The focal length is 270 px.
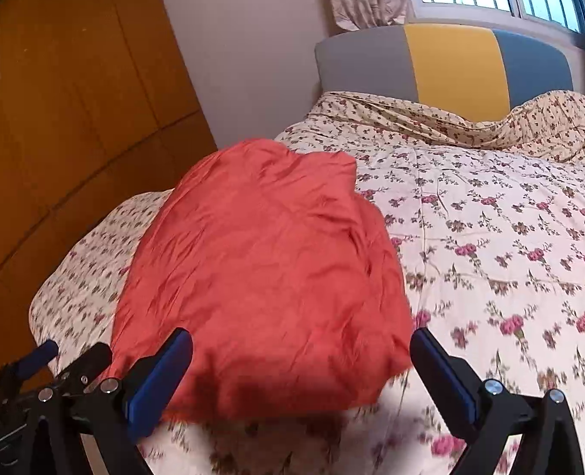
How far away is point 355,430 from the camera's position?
147mm

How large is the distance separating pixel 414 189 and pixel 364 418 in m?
0.33

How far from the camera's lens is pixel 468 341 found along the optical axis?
0.580 ft

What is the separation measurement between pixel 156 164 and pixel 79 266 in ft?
3.09

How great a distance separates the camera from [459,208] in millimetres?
317

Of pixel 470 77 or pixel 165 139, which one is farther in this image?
pixel 165 139

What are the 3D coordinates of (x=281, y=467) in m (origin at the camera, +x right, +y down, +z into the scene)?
(-0.009, 0.160, 0.135)

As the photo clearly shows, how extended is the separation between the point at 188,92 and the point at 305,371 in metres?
1.84

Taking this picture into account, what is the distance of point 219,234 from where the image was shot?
0.609ft

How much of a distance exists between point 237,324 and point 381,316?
84 mm

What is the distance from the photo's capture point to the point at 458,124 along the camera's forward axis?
2.374 ft

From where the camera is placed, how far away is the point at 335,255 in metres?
0.18

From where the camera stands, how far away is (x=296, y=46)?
1138 millimetres

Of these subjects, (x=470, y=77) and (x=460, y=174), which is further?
(x=470, y=77)

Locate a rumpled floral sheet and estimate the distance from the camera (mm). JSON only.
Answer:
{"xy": [451, 119], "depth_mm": 734}

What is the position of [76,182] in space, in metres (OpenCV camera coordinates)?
(-0.988, -0.276, 0.911)

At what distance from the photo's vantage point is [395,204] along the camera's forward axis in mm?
360

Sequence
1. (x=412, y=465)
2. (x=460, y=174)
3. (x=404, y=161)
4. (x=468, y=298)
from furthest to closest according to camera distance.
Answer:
(x=404, y=161), (x=460, y=174), (x=468, y=298), (x=412, y=465)
